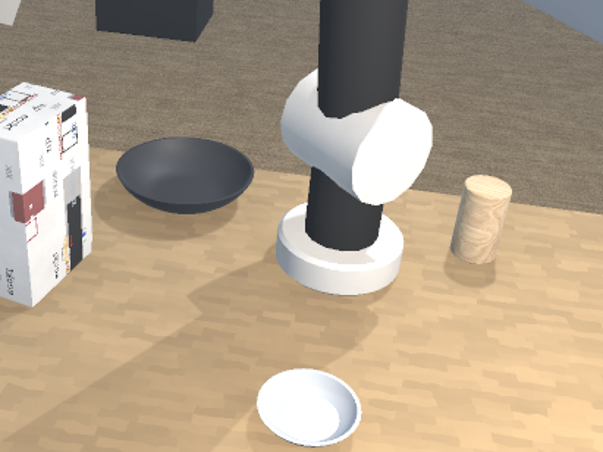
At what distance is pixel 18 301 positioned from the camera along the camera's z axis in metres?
0.699

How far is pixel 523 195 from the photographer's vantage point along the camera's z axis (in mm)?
2813

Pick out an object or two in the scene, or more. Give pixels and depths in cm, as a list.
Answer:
- bowl (185,173): 90.9 cm
- cylinder (480,219): 79.3 cm
- box (24,190): 63.5 cm

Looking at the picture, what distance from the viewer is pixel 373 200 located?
71.0 centimetres

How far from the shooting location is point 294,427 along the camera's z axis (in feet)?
1.998

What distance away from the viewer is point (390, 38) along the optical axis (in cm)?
64.7

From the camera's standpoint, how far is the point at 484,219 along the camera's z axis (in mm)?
792

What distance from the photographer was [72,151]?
691 mm

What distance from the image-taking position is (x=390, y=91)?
2.225ft
